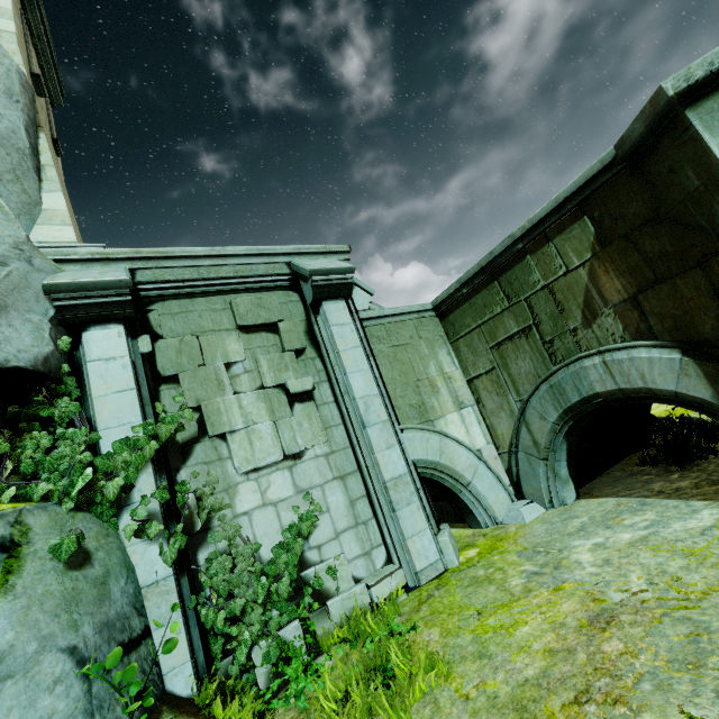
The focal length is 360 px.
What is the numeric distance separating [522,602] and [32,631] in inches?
183

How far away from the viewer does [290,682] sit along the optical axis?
164 inches

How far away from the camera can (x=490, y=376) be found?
755 cm

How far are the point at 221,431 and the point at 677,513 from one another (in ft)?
20.9

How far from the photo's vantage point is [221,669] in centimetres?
428

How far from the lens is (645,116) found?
4332 millimetres

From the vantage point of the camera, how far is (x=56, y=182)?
594 cm

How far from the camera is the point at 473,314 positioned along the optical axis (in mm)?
7625

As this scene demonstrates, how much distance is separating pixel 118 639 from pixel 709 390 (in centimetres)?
715

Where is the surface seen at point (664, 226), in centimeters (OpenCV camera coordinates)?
(400, -175, 472)

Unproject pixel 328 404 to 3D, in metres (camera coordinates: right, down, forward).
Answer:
(-0.53, 0.78, 6.20)

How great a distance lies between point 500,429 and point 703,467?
3.23 m

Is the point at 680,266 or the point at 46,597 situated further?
the point at 680,266

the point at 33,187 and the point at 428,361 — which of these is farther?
the point at 428,361

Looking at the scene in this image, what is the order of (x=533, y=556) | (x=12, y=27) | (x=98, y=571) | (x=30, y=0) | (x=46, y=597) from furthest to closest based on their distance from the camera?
(x=30, y=0) → (x=12, y=27) → (x=533, y=556) → (x=98, y=571) → (x=46, y=597)

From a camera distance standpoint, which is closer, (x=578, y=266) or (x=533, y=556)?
(x=533, y=556)

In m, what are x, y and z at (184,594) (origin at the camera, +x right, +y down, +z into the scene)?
(-2.06, 2.77, 4.23)

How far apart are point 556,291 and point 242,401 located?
17.9 feet

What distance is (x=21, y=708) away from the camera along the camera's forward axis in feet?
8.68

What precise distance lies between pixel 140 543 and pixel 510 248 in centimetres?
711

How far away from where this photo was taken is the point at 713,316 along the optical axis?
4.47 meters

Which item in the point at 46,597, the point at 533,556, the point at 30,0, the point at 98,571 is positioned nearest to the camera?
the point at 46,597

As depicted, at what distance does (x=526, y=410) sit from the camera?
269 inches
